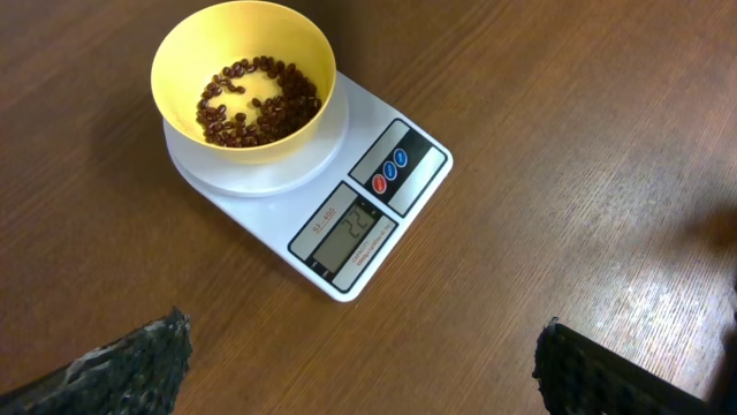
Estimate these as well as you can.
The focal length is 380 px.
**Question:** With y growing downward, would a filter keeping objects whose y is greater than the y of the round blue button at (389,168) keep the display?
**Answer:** Yes

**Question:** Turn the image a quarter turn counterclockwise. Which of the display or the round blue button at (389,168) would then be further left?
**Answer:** The round blue button

